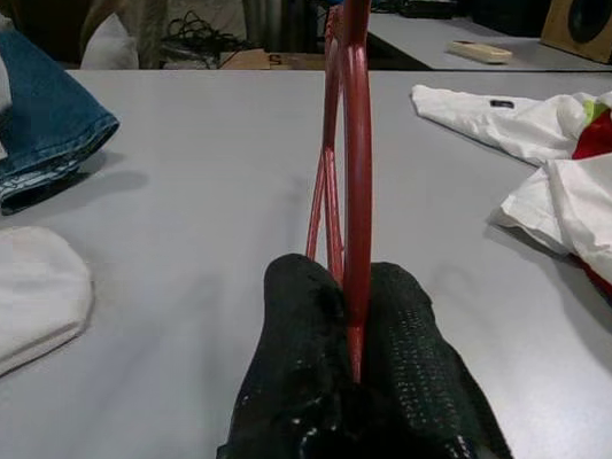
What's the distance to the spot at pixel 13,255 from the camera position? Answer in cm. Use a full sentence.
Relative to the camera, the spot at pixel 13,255 sits at a depth of 21.0 centimetres.
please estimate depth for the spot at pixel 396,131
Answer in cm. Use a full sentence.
The camera sees the spot at pixel 396,131 at a depth of 50.4 centimetres.
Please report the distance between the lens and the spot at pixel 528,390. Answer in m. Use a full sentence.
Looking through the camera, the spot at pixel 528,390 is about 0.215 metres away.
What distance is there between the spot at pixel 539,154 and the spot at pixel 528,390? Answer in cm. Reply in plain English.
Straight-line distance, the spot at pixel 539,154 to the spot at pixel 528,390: 29.3 centimetres.
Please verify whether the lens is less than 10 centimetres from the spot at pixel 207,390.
No.
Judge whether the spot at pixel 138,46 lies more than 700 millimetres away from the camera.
Yes.
